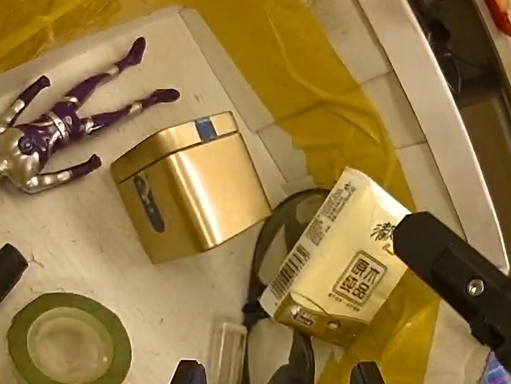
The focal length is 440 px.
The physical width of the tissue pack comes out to 7.6 cm.
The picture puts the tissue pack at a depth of 19.7 cm.
